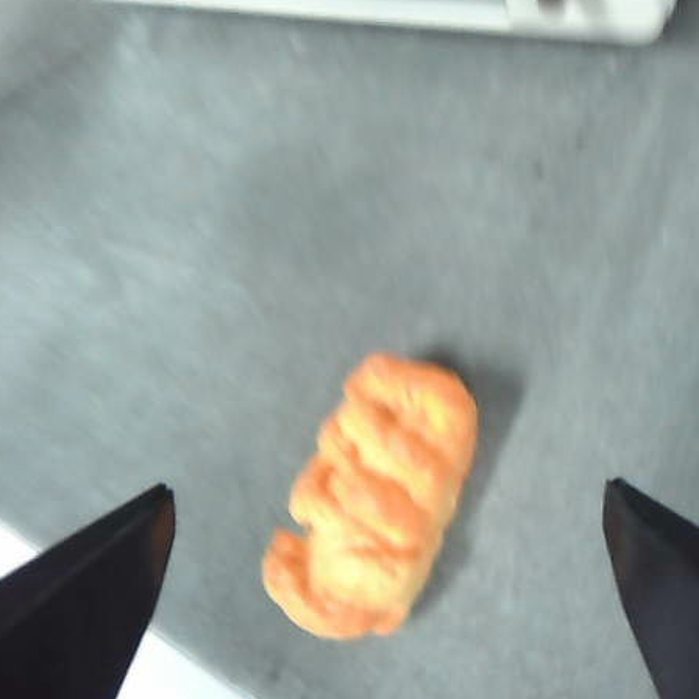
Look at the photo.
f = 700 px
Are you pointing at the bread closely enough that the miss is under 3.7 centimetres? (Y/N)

N.

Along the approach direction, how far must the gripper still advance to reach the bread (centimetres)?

11 centimetres.

